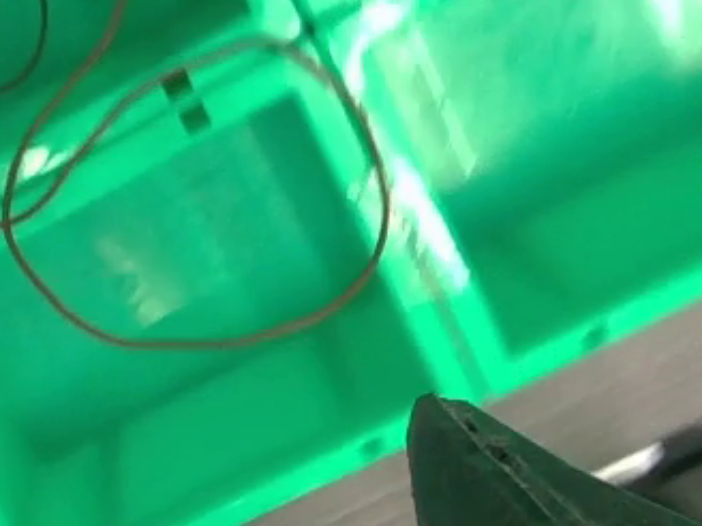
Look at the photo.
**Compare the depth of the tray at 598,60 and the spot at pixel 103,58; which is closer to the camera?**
spot at pixel 103,58

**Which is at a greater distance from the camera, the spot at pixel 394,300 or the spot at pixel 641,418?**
spot at pixel 641,418

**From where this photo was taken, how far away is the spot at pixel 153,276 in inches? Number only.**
12.8

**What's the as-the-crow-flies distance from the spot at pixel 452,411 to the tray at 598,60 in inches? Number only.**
9.0

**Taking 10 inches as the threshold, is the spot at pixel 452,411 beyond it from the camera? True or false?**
false

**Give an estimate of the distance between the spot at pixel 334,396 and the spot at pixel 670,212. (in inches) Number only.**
4.7

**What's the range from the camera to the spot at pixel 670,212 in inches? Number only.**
12.0

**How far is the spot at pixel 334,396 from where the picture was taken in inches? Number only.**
11.7

